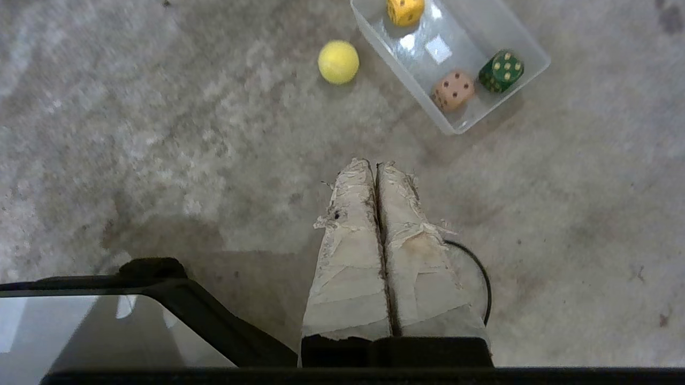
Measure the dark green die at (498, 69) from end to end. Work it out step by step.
Actual size ≈ 5.0 cm
Edges: (489, 60), (512, 83)
Size in the image = √((512 - 489)² + (83 - 60)²) = 33 px
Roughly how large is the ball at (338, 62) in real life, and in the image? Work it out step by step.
Actual size ≈ 6.7 cm
Edges: (338, 40), (338, 84)
Size in the image = 84 - 40 = 44 px
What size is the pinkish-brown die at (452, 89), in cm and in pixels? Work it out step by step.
Actual size ≈ 5.1 cm
Edges: (443, 78), (463, 103)
Size in the image = √((463 - 443)² + (103 - 78)²) = 32 px
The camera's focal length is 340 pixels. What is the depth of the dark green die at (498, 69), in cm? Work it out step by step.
Distance from the camera = focal length × actual size / size in the image = 340 × 5.0 / 33 = 51.5 cm
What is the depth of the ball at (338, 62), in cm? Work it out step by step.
Distance from the camera = focal length × actual size / size in the image = 340 × 6.7 / 44 = 51.8 cm
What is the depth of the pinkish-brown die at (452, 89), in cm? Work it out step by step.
Distance from the camera = focal length × actual size / size in the image = 340 × 5.1 / 32 = 54.2 cm
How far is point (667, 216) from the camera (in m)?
0.565
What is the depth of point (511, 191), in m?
0.573
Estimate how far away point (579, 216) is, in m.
0.569
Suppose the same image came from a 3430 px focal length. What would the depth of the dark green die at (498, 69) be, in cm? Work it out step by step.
Distance from the camera = focal length × actual size / size in the image = 3430 × 5.0 / 33 = 519.7 cm
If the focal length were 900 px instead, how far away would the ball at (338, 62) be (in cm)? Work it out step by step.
Distance from the camera = focal length × actual size / size in the image = 900 × 6.7 / 44 = 137.0 cm
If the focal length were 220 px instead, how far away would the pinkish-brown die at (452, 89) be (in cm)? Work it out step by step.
Distance from the camera = focal length × actual size / size in the image = 220 × 5.1 / 32 = 35.1 cm
